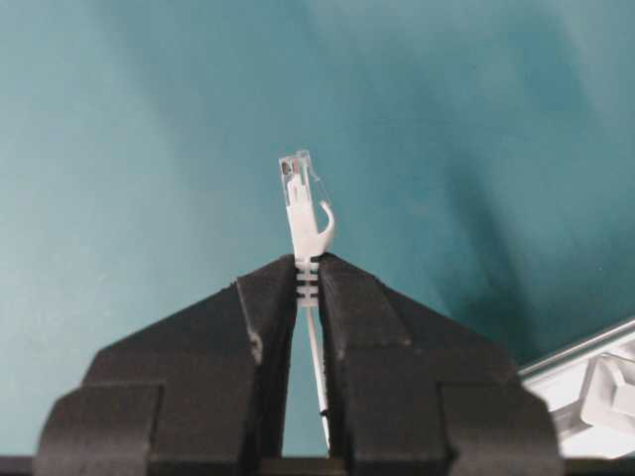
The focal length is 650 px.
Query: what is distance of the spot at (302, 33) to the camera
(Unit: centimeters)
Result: 23.9 centimeters
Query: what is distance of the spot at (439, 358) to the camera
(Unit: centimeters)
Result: 8.5 centimeters
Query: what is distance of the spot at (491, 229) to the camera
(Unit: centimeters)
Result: 22.0 centimeters
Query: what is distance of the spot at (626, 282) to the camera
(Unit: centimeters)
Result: 21.0 centimeters
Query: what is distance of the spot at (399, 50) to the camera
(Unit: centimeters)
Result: 23.4 centimeters
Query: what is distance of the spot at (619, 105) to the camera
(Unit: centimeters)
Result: 21.9 centimeters
